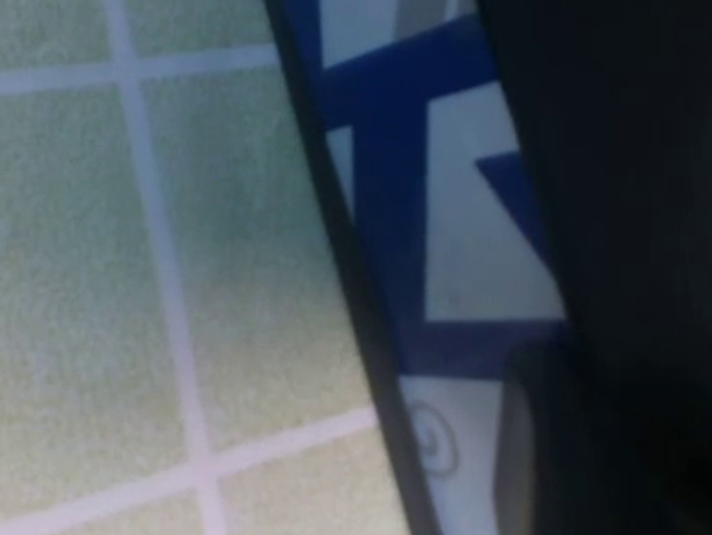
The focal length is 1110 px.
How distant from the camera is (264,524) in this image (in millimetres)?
134

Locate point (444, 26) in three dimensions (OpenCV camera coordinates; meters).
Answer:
(0.009, -0.024, 0.112)

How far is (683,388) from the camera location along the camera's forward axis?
0.113 meters

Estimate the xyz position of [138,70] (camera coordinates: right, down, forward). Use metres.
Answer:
(-0.025, -0.023, 0.128)

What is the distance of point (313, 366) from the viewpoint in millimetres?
139

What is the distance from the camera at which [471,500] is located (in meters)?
0.132

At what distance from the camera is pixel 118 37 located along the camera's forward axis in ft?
0.415

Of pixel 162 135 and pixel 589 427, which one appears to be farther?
pixel 162 135

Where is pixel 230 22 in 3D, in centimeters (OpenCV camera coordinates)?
(-1.5, -3.0, 13.5)

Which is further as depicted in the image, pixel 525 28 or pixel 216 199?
pixel 216 199

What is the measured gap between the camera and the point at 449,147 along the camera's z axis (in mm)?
117

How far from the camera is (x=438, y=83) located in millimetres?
116

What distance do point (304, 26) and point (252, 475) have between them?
5.4 centimetres

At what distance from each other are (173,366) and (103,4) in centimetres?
4.3

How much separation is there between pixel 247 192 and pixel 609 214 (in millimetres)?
45

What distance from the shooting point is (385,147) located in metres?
0.125

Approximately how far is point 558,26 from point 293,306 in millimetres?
48

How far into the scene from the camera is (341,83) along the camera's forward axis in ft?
0.424

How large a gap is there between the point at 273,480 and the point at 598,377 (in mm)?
45
